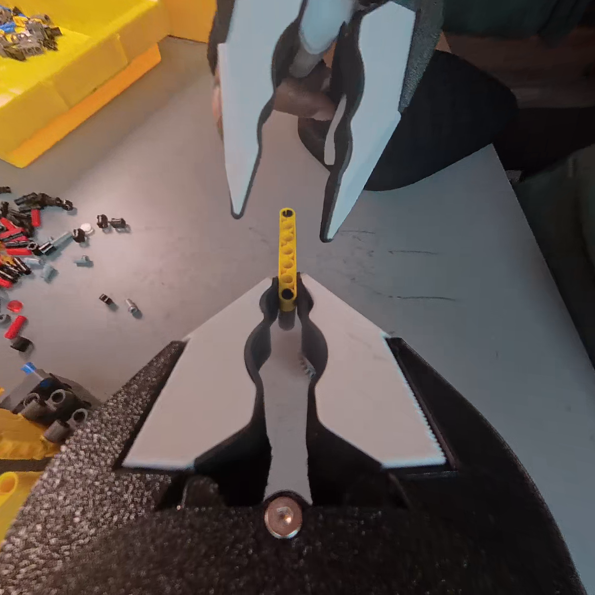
Depth to the point at (283, 445), please. In centimeters, please. Return JSON.
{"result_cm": 17.2}
Along the viewing direction, how far away is the grey table at pixel (166, 260)? In centimeters, please. Return JSON.
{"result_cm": 23.1}
what depth is the point at (3, 212) at
In centimeters, please. Return JSON.
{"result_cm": 24.8}
Quick one: depth of the thin yellow beam at pixel (287, 256)? In centimeters, please. Return JSON.
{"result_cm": 14.6}
Are the camera and the point at (86, 372) separated by more than 8.4 cm? Return JSON.
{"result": true}
need distance the grey table at pixel (166, 260) to the thin yellow beam at pixel (287, 256)
In centimeters, please. Return JSON.
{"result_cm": 12.4}
